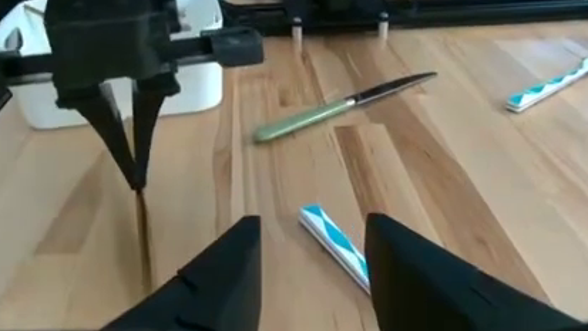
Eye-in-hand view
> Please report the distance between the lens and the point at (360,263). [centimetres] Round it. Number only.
27
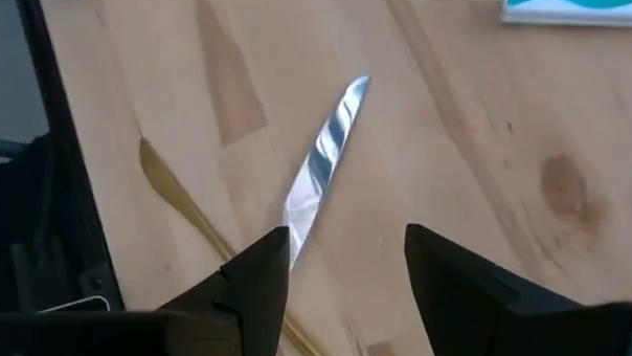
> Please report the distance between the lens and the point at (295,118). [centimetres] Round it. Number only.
18
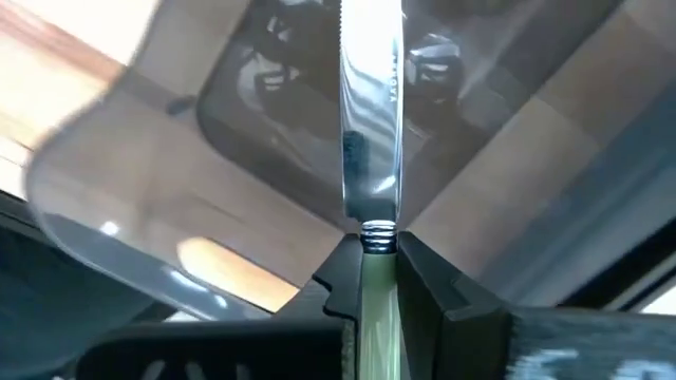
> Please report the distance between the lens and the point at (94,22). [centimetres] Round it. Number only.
14
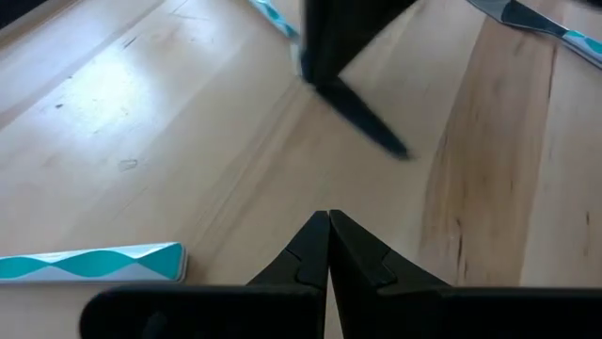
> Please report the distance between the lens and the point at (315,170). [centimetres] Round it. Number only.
15
